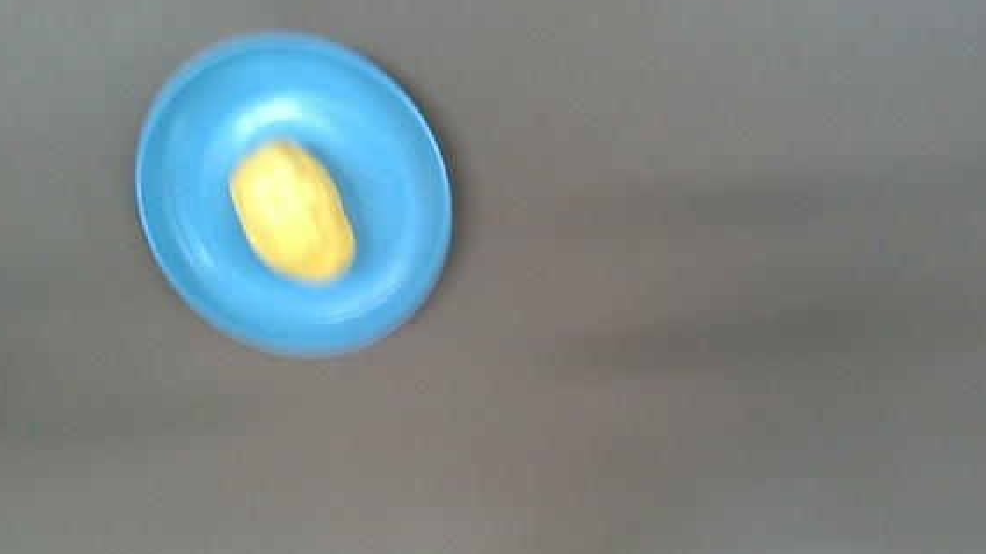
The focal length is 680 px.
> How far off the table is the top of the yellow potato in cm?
5.2 cm
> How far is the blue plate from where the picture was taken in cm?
41.9 cm
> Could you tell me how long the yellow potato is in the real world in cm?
8.8 cm
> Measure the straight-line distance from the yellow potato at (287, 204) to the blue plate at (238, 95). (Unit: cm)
7.9 cm
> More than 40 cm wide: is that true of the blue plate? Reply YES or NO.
NO
